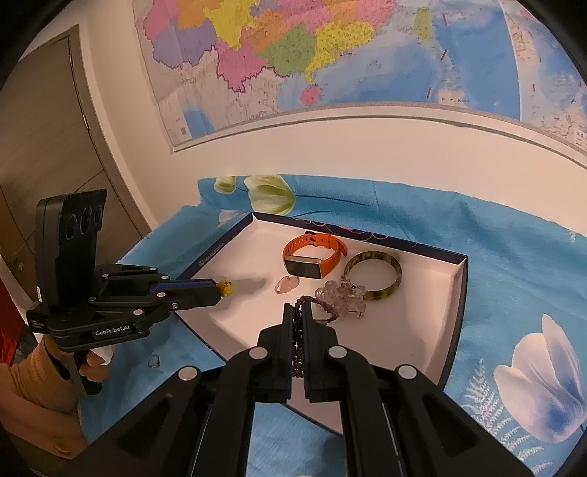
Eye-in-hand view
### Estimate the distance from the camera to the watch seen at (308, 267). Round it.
23 centimetres

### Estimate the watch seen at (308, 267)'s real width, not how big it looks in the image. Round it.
7 centimetres

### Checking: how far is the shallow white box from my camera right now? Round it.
17 centimetres

